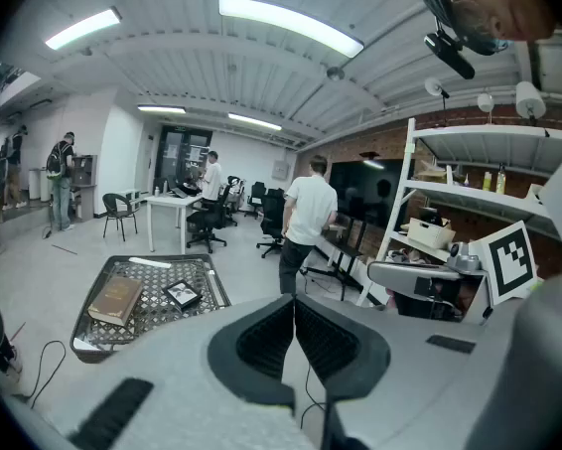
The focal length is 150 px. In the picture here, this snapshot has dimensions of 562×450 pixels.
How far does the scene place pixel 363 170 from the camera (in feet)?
5.02

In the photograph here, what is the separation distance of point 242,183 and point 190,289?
3.35 meters

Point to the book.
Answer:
(114, 299)

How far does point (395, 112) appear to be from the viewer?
134.7cm

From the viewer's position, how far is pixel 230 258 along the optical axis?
2.20 meters

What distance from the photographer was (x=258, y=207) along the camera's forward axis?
5.05 m

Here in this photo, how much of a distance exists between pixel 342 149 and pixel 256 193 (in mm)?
3108

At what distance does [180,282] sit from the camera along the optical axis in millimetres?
620

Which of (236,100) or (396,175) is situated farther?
(236,100)

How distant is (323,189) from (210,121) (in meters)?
4.69

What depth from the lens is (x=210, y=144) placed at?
14.659 feet

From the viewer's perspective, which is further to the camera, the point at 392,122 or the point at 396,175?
the point at 392,122

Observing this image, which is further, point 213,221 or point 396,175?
point 213,221

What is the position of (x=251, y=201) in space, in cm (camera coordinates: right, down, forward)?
(-97.4, -78.7, 490.6)

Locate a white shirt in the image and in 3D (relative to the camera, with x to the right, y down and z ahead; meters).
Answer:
[307,221], at (0.229, -0.034, 1.289)

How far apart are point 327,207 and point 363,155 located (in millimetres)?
968

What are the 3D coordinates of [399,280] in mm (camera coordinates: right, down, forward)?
(127, 62, 130)

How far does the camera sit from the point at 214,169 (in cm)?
245.3

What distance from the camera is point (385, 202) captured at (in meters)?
1.27
